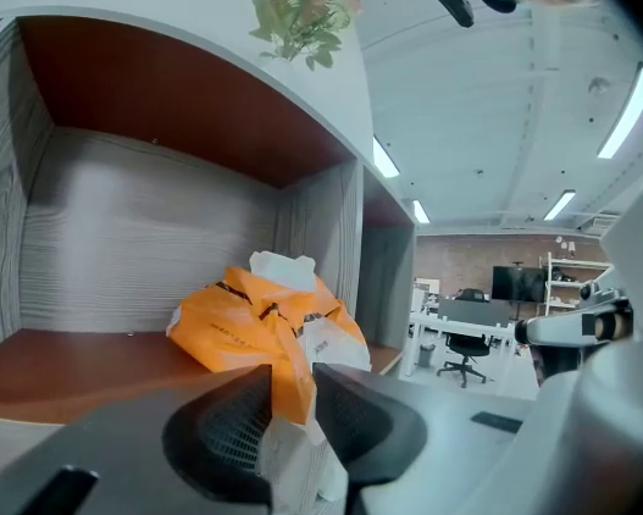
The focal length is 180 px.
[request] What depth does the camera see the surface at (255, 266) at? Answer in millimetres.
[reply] 120 mm
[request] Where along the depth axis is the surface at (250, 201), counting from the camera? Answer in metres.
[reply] 0.232 m
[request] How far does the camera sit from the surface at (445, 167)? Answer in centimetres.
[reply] 270.2 cm
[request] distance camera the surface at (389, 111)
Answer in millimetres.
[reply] 1815 mm
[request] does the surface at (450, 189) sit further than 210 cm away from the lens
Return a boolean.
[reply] True
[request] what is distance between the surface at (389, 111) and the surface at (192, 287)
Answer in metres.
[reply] 2.565 m
